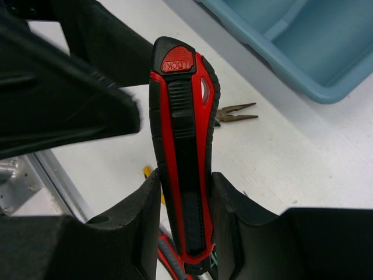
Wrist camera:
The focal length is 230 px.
From the image, the width of the red-and-black utility knife at (183, 146) is estimated at 3 centimeters.
Along its longest axis, the red-and-black utility knife at (183, 146) measures 13 centimeters.
Seen from the camera, the red-and-black utility knife at (183, 146) lies at a depth of 13 centimeters.
